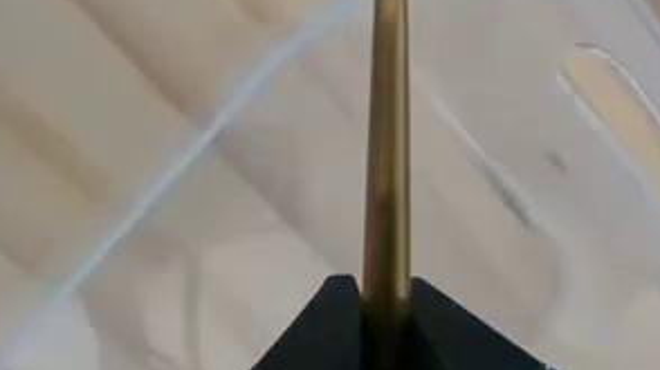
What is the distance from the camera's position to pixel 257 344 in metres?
0.192

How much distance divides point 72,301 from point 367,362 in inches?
4.26

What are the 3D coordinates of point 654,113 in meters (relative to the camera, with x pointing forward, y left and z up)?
(0.222, -0.098, 0.022)

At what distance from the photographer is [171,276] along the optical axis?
0.596 ft

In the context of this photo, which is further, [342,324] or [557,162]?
[557,162]

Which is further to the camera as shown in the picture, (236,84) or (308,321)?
(236,84)

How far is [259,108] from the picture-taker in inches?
7.14

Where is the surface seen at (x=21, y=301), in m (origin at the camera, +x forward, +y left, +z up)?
(0.171, 0.073, -0.028)

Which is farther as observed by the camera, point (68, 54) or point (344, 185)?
point (344, 185)

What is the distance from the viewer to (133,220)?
17.6cm

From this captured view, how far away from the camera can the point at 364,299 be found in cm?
9.6

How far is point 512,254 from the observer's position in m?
0.214

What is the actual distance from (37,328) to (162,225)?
38 millimetres

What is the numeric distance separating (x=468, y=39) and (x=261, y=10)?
0.058m

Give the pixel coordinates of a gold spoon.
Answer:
(385, 131)

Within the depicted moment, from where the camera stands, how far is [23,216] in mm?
168

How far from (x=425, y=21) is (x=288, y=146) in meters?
0.050

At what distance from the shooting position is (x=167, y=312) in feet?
0.600
